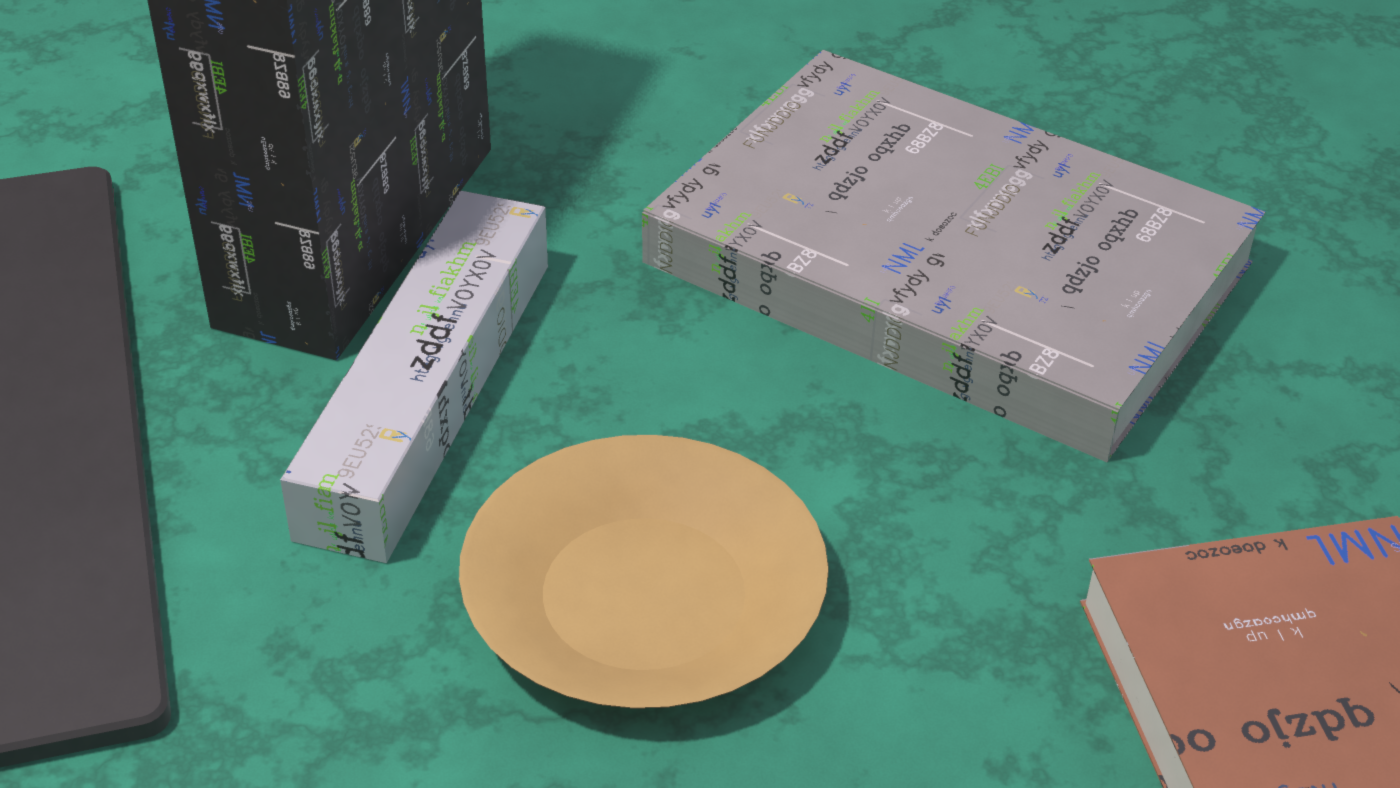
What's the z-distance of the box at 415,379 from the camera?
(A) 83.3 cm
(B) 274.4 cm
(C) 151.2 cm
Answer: A
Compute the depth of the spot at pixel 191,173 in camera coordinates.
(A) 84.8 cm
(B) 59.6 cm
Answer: A
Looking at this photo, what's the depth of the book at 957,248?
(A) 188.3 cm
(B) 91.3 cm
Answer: B
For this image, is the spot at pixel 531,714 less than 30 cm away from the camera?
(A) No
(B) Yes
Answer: A
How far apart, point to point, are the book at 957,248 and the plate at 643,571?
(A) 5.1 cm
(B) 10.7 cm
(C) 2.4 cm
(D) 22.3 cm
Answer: D
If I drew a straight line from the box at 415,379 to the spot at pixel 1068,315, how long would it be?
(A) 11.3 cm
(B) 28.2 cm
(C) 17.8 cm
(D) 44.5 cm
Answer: B
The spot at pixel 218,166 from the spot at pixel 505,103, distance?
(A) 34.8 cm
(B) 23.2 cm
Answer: B
